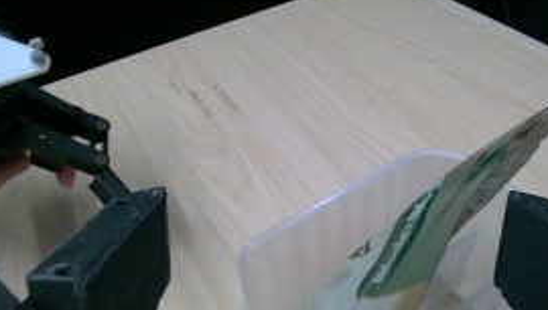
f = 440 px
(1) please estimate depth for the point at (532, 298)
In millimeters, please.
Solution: 80 millimetres
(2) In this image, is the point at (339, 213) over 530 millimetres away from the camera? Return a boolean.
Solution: false
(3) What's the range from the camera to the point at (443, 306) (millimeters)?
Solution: 254 millimetres
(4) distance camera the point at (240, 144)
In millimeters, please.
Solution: 383 millimetres
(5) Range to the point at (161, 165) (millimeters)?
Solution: 375 millimetres
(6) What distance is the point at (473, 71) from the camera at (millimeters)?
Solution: 429 millimetres
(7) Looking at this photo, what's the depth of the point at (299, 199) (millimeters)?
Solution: 331 millimetres
